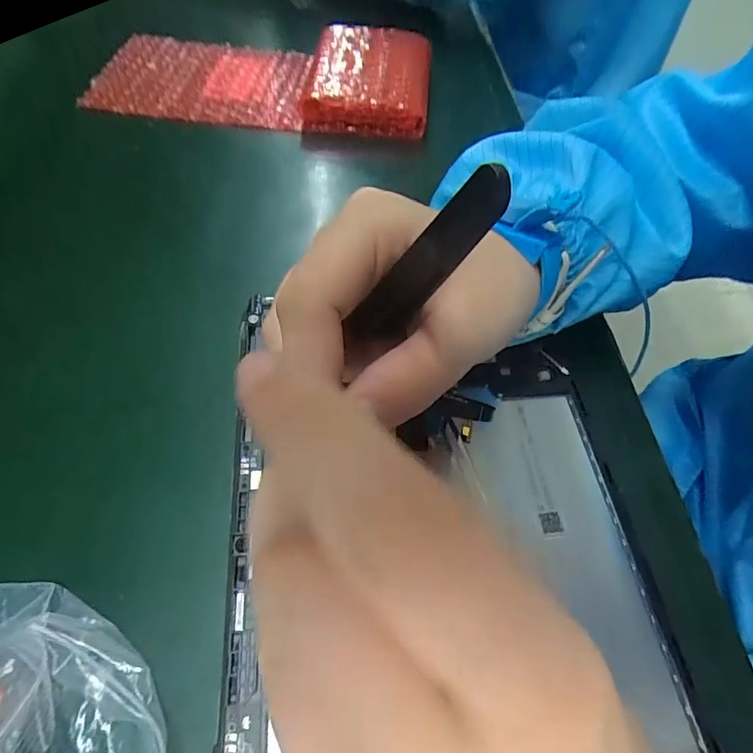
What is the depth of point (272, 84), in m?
0.366
